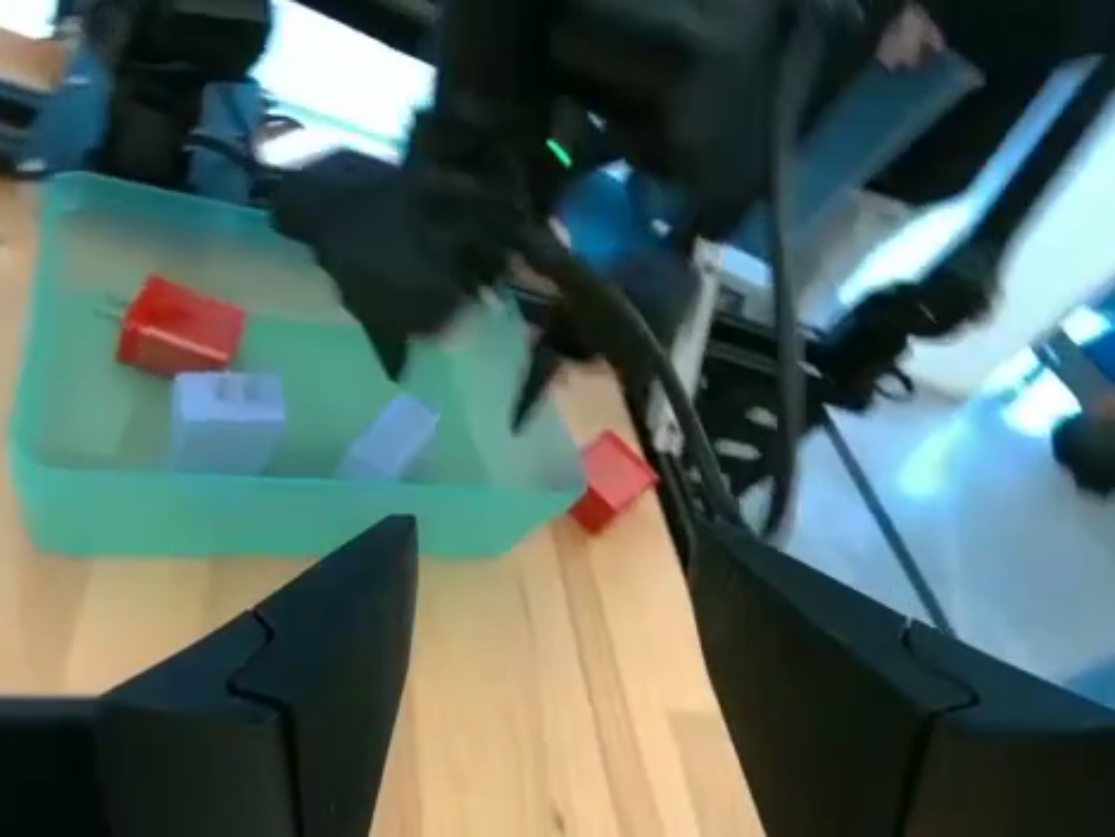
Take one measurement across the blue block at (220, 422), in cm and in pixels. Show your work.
Actual span ~ 4.7 cm
Edge pixels: (171, 421), (282, 424)
Span in the image = sqrt((282 - 171)**2 + (424 - 421)**2) = 111 px
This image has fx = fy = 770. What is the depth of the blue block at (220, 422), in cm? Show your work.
Depth = focal length * actual span / span in the image = 770 * 4.7 / 111 = 32.6 cm
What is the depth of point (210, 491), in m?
0.30
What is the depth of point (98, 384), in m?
0.38
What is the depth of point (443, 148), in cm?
27.7
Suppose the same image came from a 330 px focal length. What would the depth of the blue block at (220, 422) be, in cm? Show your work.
Depth = focal length * actual span / span in the image = 330 * 4.7 / 111 = 14.0 cm
